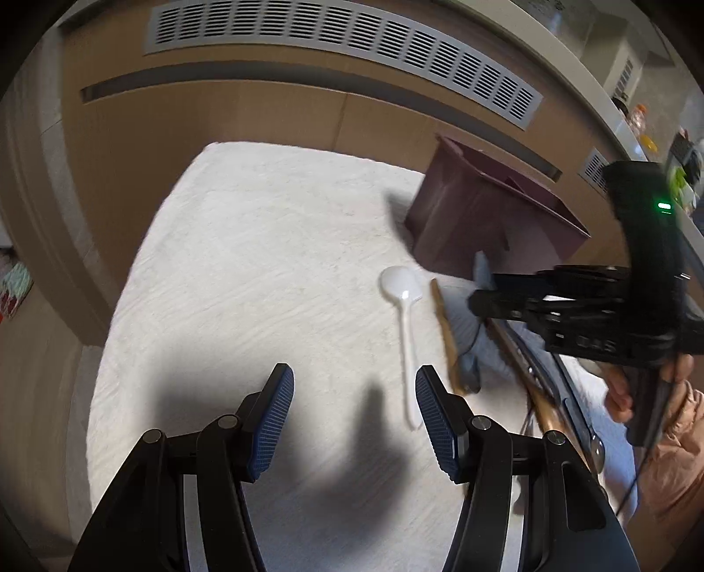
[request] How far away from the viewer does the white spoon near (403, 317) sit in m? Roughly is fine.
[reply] 0.20 meters
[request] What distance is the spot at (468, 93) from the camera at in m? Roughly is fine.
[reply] 0.28 meters
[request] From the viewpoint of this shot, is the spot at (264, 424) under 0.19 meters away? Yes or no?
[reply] yes
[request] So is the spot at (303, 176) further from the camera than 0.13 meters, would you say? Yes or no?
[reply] yes
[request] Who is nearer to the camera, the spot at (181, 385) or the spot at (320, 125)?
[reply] the spot at (181, 385)
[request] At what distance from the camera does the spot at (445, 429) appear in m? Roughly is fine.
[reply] 0.08 meters
